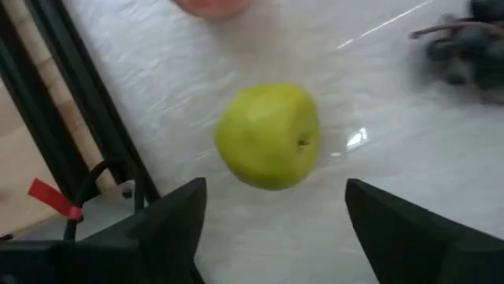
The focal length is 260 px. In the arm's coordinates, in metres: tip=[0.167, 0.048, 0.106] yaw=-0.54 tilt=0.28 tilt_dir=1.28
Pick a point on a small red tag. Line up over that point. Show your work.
Small red tag: pixel (60, 206)
Spot straight below the gripper: (276, 169)
Offset right in the picture ≈ -0.177 m
Offset up in the picture ≈ -0.037 m
Picture right, in the arm's axes = (cos(yaw), sin(yaw)) = (cos(-0.54), sin(-0.54)) = (0.858, -0.514)
Picture up, in the arm's axes = (-sin(yaw), cos(yaw)) = (0.514, 0.858)
Move = offset right × picture right + offset up × picture up = -0.177 × (0.858, -0.514) + (-0.037) × (0.514, 0.858) = (-0.171, 0.059) m
Target = tip + move = (0.167, 0.048) + (-0.171, 0.059) = (-0.004, 0.107) m
Distance to move = √((-0.171)² + 0.059²) = 0.181 m
Lined up before the move (within 0.02 m)? 0.181 ≥ 0.02, so no
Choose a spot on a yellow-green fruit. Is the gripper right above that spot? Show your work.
Yellow-green fruit: pixel (268, 125)
Spot straight below the gripper: (276, 169)
Offset right in the picture ≈ -0.004 m
Offset up in the picture ≈ 0.027 m
Picture right, in the arm's axes = (cos(yaw), sin(yaw)) = (cos(-0.54), sin(-0.54)) = (0.858, -0.514)
Picture up, in the arm's axes = (-sin(yaw), cos(yaw)) = (0.514, 0.858)
Move = offset right × picture right + offset up × picture up = -0.004 × (0.858, -0.514) + 0.027 × (0.514, 0.858) = (0.010, 0.025) m
Target = tip + move = (0.167, 0.048) + (0.010, 0.025) = (0.177, 0.073) m
Distance to move = √(0.010² + 0.025²) = 0.027 m
Lined up (within 0.02 m)? 0.027 ≥ 0.02, so no
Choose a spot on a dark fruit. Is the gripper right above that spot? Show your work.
Dark fruit: pixel (442, 47)
Spot straight below the gripper: (276, 169)
Offset right in the picture ≈ 0.120 m
Offset up in the picture ≈ 0.082 m
Picture right, in the arm's axes = (cos(yaw), sin(yaw)) = (cos(-0.54), sin(-0.54)) = (0.858, -0.514)
Picture up, in the arm's axes = (-sin(yaw), cos(yaw)) = (0.514, 0.858)
Move = offset right × picture right + offset up × picture up = 0.120 × (0.858, -0.514) + 0.082 × (0.514, 0.858) = (0.145, 0.009) m
Target = tip + move = (0.167, 0.048) + (0.145, 0.009) = (0.312, 0.057) m
Distance to move = √(0.145² + 0.009²) = 0.145 m
Lined up (within 0.02 m)? 0.145 ≥ 0.02, so no
